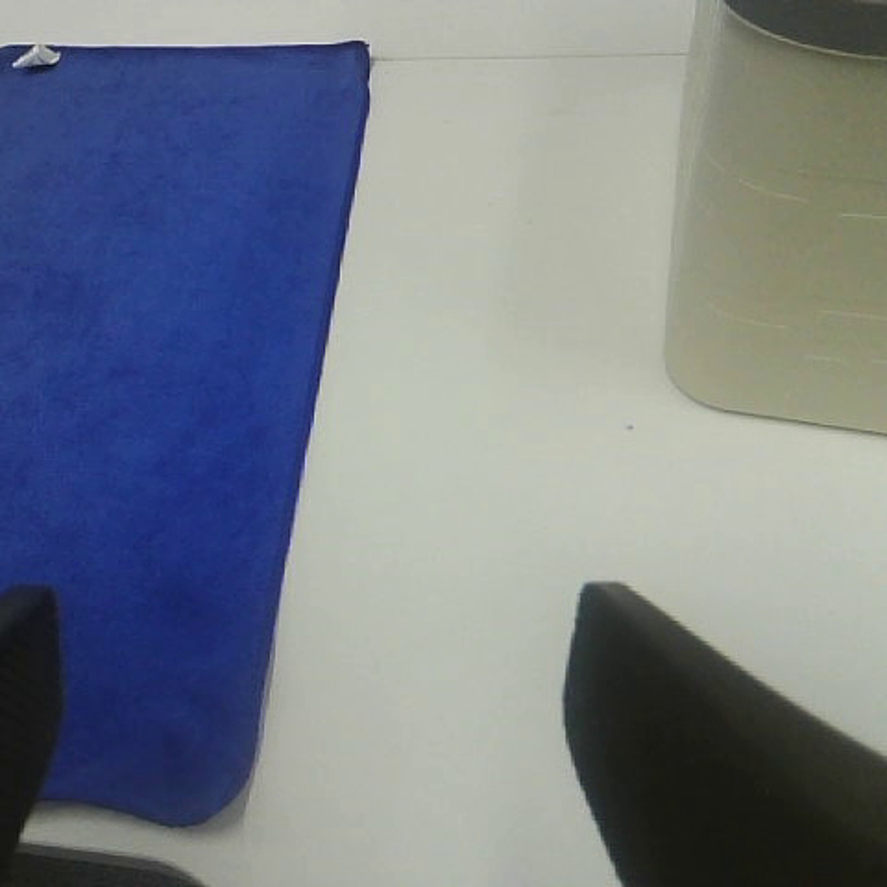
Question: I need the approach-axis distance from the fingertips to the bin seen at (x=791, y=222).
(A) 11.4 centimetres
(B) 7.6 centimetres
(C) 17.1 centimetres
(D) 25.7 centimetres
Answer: D

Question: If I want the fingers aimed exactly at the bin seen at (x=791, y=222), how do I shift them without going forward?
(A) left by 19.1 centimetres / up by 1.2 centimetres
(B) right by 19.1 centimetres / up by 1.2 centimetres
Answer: B

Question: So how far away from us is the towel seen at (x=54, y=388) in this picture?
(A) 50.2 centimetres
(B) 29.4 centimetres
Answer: A

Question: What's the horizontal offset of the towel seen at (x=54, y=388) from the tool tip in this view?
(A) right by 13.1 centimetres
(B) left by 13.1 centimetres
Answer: B

